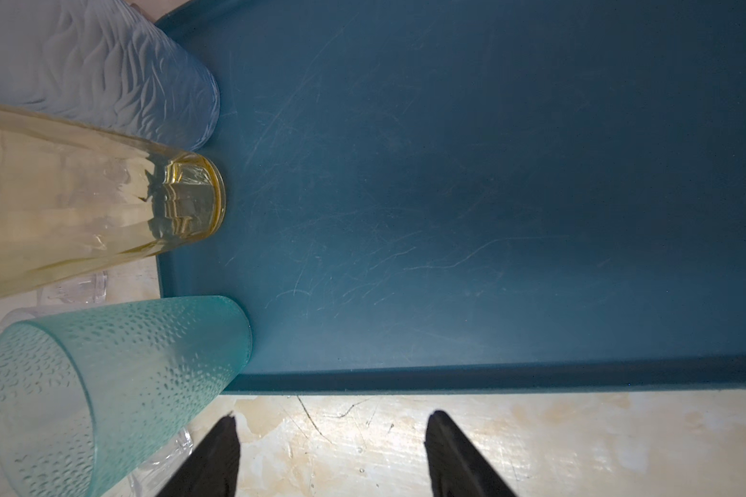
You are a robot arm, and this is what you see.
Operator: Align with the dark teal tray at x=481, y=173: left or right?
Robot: right
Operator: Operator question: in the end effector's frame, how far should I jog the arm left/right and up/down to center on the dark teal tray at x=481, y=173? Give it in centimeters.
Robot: 8.2 cm right and 4.3 cm up
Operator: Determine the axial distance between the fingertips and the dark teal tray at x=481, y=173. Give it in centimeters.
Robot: about 11.8 cm
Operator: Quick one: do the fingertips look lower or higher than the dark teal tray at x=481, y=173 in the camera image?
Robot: lower
